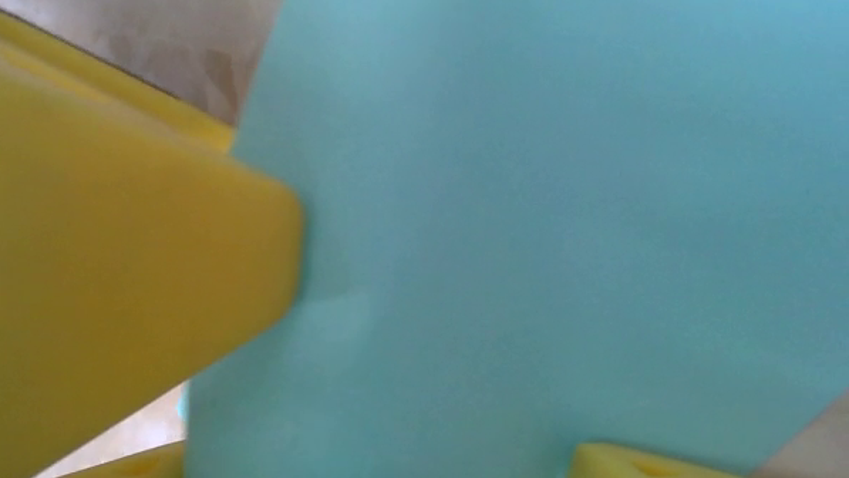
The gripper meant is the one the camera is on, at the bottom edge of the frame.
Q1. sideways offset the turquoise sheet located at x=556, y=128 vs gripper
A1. 0.026 metres to the right

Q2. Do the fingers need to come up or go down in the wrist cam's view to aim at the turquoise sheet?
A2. Up

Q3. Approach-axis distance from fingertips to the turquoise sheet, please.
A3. ~0.023 metres

